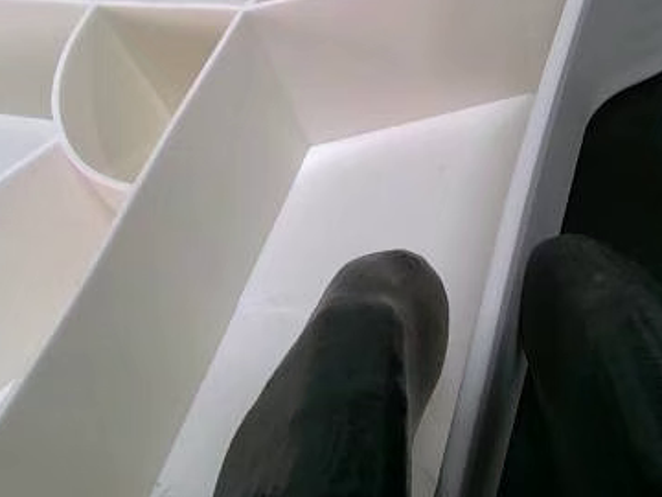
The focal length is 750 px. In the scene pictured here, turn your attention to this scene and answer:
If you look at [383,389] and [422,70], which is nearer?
[383,389]

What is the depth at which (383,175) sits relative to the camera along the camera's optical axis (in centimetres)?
15.4

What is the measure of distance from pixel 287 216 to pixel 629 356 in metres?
0.10

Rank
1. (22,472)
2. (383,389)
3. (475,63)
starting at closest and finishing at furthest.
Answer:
(383,389), (22,472), (475,63)

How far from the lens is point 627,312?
7.0 centimetres

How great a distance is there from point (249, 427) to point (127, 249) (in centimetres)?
5.7

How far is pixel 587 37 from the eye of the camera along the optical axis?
4.72 inches

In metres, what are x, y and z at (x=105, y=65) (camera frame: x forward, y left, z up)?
(0.162, 0.047, 0.039)

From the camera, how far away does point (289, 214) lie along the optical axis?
0.523 feet

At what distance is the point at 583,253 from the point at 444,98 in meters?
0.08

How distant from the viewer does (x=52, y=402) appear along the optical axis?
0.11 m

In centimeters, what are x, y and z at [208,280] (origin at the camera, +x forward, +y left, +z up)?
(14.1, 2.2, -0.6)

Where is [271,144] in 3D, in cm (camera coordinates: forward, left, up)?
(15.7, 1.2, 2.2)

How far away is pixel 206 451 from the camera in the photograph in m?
0.13

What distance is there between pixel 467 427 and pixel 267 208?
0.09m

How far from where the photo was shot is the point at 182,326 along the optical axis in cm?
13.5

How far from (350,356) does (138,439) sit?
66mm

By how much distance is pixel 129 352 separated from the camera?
122 millimetres

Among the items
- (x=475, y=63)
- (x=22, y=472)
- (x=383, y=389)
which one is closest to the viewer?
(x=383, y=389)

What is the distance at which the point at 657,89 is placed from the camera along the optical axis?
0.14 metres

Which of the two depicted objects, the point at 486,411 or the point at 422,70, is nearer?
the point at 486,411

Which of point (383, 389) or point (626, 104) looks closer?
point (383, 389)
